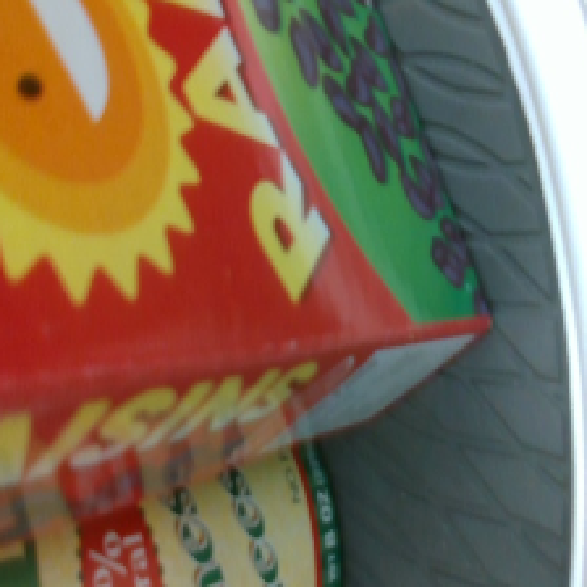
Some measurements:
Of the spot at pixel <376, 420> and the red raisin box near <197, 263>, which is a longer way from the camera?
The spot at pixel <376, 420>.
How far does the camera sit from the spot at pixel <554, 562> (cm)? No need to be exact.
It's about 13 cm away.
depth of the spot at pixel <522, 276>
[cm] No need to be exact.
That's 13 cm.
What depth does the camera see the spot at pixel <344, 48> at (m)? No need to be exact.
Close to 0.12 m.
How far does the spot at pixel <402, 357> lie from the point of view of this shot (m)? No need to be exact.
0.11 m, roughly.
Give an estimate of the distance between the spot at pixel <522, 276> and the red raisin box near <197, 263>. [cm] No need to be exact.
That's roughly 8 cm.
